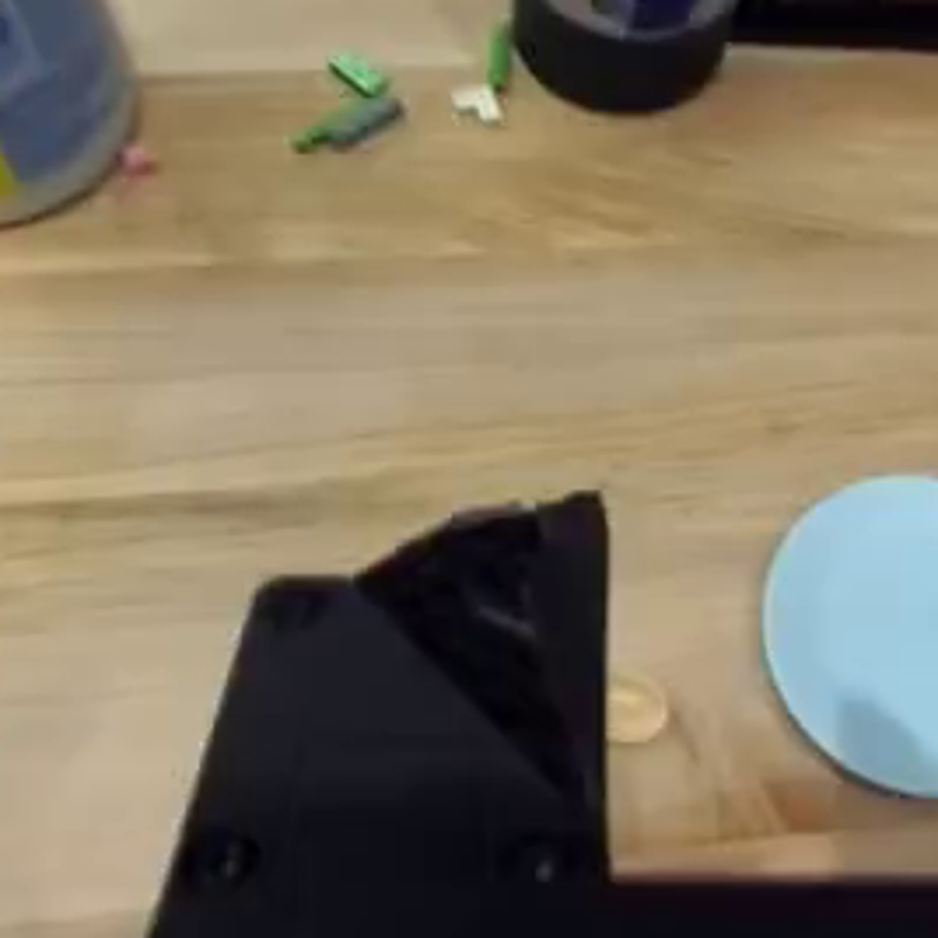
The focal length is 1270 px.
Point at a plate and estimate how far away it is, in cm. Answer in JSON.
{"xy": [918, 610], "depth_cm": 45.4}
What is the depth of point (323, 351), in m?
0.48
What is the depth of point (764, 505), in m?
0.47
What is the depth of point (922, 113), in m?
0.55
